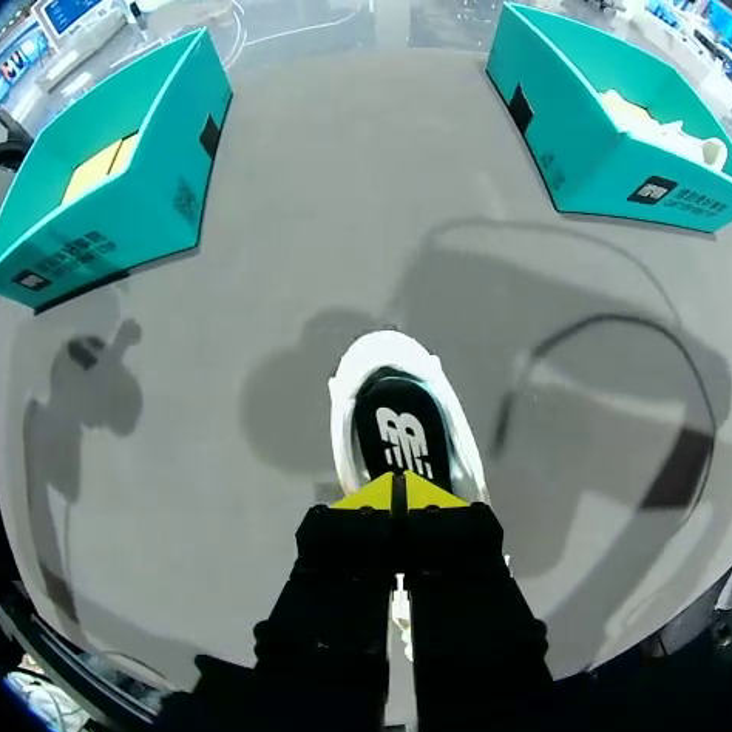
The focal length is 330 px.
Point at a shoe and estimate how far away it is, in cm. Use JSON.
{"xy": [397, 416], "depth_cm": 19.8}
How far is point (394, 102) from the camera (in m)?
0.332
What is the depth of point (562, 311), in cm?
29.4
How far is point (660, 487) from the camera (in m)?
0.269
